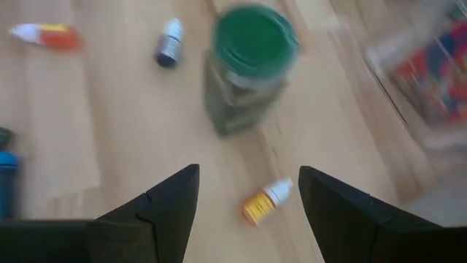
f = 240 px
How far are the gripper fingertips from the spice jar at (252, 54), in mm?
58 mm
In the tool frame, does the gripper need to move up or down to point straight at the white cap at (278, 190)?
down
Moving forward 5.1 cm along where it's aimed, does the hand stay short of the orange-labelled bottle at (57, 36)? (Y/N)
Y
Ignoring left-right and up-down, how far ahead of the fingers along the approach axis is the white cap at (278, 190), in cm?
6.8 cm
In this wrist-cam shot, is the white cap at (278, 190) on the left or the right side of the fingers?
right
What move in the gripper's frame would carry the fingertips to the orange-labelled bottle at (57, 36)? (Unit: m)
left by 0.164 m; up by 0.063 m; forward by 0.126 m
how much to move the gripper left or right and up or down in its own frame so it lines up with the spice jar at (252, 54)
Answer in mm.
left by 1 mm; up by 51 mm
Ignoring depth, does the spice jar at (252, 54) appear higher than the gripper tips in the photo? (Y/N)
Y
